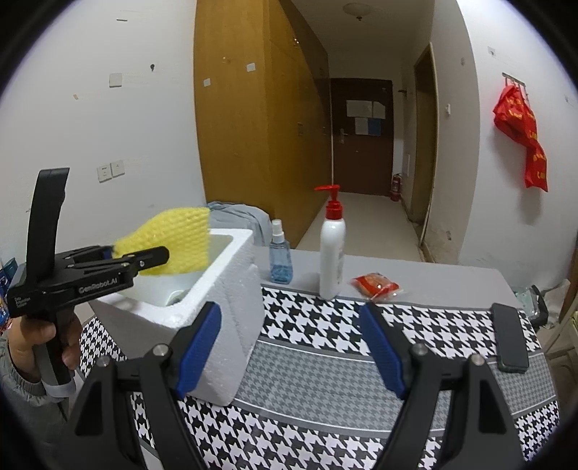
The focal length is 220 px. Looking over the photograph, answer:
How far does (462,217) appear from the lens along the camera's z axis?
3.485 feet

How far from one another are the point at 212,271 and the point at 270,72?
1466 mm

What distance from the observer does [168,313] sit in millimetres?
151

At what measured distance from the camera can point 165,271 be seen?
0.652 ft

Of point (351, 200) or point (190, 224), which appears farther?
point (351, 200)

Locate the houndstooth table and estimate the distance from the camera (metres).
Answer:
(325, 325), 0.337 metres

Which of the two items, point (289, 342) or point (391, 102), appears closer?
point (289, 342)

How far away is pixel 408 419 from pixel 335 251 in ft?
1.00

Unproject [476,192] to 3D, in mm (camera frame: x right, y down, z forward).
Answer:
(1051, -299, 888)

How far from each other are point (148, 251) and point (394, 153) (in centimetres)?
383.2

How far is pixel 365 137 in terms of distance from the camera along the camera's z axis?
3194mm

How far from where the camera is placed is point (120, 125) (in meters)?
0.80

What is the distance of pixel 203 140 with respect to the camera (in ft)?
4.65

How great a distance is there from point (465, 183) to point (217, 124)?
1.69 meters

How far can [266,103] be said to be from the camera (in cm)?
116.5

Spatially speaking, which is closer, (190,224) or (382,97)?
(190,224)

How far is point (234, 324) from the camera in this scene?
0.750 ft

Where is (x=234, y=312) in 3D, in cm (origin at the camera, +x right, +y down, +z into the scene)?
(-6.0, 7.2, 22.8)
